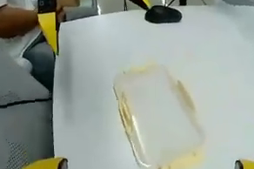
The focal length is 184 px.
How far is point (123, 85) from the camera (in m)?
0.32
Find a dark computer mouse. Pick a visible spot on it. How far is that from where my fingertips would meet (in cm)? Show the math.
Where the fingertips would meet: pixel (162, 144), depth ≈ 12.8 cm
Dark computer mouse: pixel (163, 14), depth ≈ 47.6 cm
Forward = object depth - fingertip depth = 47.6 - 12.8 = 34.8 cm
Right of the fingertips ≈ 3.5 cm
Down from the fingertips ≈ -20.4 cm
Total distance = √(forward² + right² + down²) = √(34.8² + 3.5² + (-20.4)²) = 40.5 cm
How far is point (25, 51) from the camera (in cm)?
52.1
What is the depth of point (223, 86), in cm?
33.0
